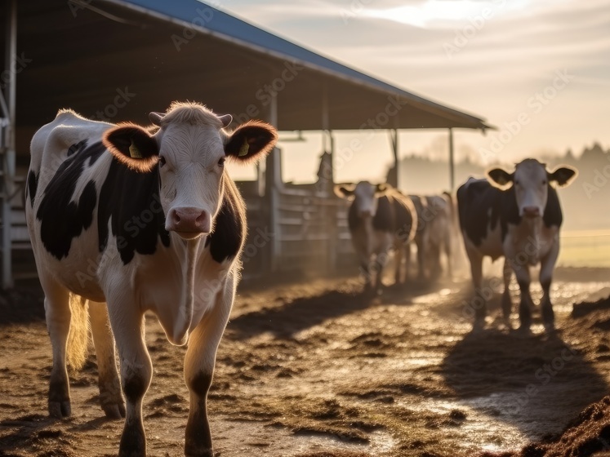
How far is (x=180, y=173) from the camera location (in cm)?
432

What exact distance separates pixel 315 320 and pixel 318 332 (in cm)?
129

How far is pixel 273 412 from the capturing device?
5859 millimetres

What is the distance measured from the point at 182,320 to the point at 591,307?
745cm

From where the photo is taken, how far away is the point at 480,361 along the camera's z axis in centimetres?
784

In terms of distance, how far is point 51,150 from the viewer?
647cm

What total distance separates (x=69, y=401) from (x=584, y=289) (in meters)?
13.6

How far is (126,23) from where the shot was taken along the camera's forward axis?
1344cm

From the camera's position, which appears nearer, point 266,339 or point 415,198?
point 266,339

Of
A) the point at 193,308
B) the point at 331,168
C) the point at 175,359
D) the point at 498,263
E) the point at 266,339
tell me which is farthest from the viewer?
the point at 498,263

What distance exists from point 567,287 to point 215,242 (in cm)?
1458

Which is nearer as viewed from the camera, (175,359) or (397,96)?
(175,359)

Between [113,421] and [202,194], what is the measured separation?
2053mm

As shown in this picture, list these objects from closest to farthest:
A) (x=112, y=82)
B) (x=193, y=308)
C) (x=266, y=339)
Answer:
1. (x=193, y=308)
2. (x=266, y=339)
3. (x=112, y=82)

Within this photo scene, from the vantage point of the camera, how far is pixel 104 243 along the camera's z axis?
4868 millimetres

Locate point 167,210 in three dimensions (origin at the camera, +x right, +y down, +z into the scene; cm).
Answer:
(-68, -9, 434)

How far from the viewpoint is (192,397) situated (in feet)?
15.5

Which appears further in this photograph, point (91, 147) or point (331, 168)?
point (331, 168)

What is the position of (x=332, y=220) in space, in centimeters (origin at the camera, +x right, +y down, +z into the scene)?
(76, -21, 2413)

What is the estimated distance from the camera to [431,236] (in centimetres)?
2131

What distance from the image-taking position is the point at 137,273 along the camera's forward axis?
4.56 m

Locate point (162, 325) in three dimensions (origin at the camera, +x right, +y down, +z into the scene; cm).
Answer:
(-76, 52, 473)

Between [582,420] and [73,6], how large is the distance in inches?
404
